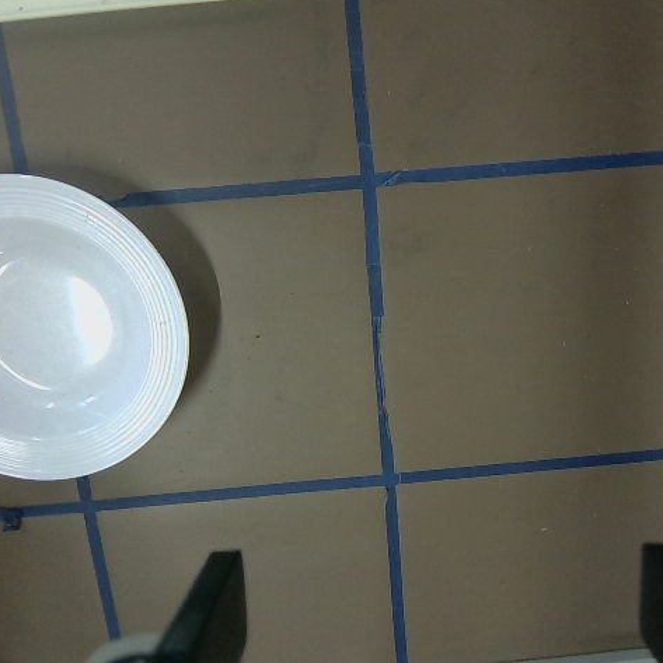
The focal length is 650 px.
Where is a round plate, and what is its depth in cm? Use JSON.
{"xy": [65, 323], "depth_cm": 48.2}
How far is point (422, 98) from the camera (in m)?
0.464
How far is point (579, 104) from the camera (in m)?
0.470
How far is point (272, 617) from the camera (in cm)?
55.8
